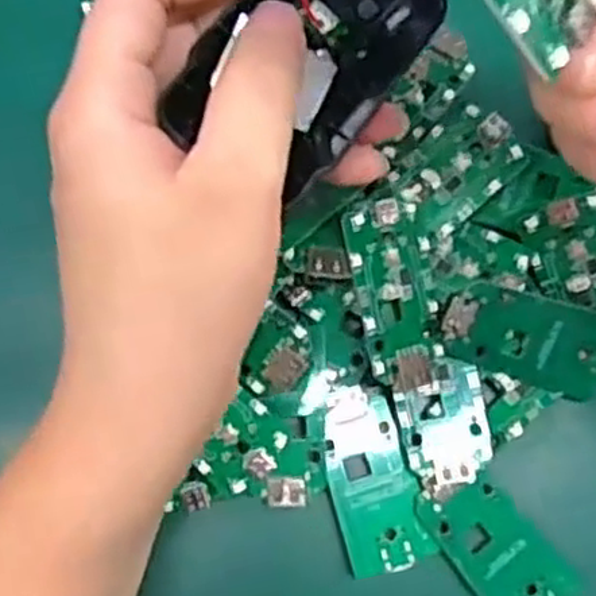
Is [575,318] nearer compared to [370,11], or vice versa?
[370,11]

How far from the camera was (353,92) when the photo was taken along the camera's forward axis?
0.23 metres

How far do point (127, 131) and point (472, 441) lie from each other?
17.9cm

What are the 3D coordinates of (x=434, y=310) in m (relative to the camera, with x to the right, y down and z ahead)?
(0.048, 0.004, 0.321)

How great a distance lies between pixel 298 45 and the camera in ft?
0.72

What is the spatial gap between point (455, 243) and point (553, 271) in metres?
0.04

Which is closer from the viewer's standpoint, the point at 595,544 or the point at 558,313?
the point at 558,313

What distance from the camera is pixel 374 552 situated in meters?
0.32

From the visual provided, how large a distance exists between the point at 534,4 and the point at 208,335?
96 mm

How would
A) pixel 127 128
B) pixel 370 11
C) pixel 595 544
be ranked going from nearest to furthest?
pixel 127 128
pixel 370 11
pixel 595 544

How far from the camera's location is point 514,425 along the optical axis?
330 mm

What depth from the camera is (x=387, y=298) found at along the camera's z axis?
31.2cm

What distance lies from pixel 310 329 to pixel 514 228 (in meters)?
0.08

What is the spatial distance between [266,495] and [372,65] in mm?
155

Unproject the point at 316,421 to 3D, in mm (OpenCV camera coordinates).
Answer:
(6, 43, 320)

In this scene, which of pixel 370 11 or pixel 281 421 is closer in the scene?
pixel 370 11

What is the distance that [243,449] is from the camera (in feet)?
1.03

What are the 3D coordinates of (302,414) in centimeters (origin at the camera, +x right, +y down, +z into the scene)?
(0.1, 4.1, 31.9)

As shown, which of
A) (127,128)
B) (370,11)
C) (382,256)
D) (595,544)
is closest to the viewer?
(127,128)

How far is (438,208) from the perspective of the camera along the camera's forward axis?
320 millimetres

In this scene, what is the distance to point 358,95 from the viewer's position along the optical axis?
0.23 m

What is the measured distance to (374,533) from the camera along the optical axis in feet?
1.04

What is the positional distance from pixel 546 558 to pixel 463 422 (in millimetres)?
55
